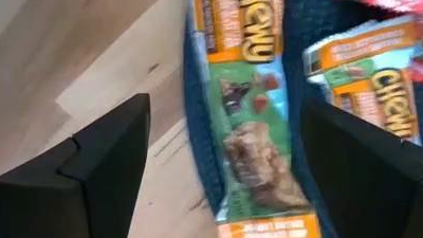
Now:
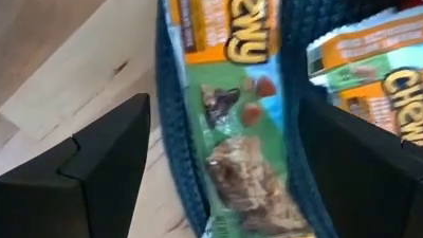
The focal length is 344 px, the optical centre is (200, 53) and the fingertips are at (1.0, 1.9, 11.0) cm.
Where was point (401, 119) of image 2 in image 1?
[386, 111]
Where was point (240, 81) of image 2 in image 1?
[251, 77]
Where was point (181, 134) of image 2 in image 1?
[202, 123]
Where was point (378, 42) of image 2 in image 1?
[365, 47]
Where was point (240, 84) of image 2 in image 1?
[251, 78]
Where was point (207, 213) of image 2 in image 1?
[223, 191]
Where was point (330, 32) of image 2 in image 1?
[326, 38]
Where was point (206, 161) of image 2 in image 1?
[224, 143]
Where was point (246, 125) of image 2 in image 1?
[256, 112]
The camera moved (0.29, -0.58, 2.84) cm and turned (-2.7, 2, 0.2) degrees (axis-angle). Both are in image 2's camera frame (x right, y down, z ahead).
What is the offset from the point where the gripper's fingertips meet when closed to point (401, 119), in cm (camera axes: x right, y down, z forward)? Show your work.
In image 1: (386, 111)
Lens distortion: small
Corrected for the turn = (386, 111) rotated by (2.7, -2, -0.2) degrees = (370, 93)
Disparity in x = 370 − 401 = -31 px
Pixels from centre = 370 − 200 = 170 px
Depth = (focal length × move right − pixels from centre × move ahead) ÷ disparity = (344 × 0.29 − 170 × 2.84) ÷ (-31) = (99.76 − 482.8) ÷ (-31) = -383.04 ÷ (-31) = 12.4 cm
Right of the camera = (x − centre x) × depth ÷ focal length = (401 − 200) × 12.4 ÷ 344 = 7.2 cm
Down from the camera = (y − centre y) × depth ÷ focal length = (119 − 53) × 12.4 ÷ 344 = 2.4 cm
Offset = (right, down, depth) − fingertips = (7.2, 2.4, 12.4) − (1.0, 1.9, 11.0) = (6.2, 0.5, 1.4) cm
Between the fingers? no
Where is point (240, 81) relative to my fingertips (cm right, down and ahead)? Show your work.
In image 1: (251, 77)
Lens distortion: small
Corrected for the turn = (251, 77) rotated by (2.7, -2, -0.2) degrees = (239, 61)
Disparity in y = 61 − 81 = -20 px
Pixels from centre = 61 − 53 = 8 px
Depth = (focal length × move down − pixels from centre × move ahead) ÷ disparity = (344 × (-0.58) − 8 × 2.84) ÷ (-20) = (-199.52 − 22.72) ÷ (-20) = -222.24 ÷ (-20) = 11.1 cm
Right of the camera = (x − centre x) × depth ÷ focal length = (240 − 200) × 11.1 ÷ 344 = 1.3 cm
Down from the camera = (y − centre y) × depth ÷ focal length = (81 − 53) × 11.1 ÷ 344 = 0.9 cm
Offset = (right, down, depth) − fingertips = (1.3, 0.9, 11.1) − (1.0, 1.9, 11.0) = (0.3, -1.0, 0.1) cm
Between the fingers? maybe
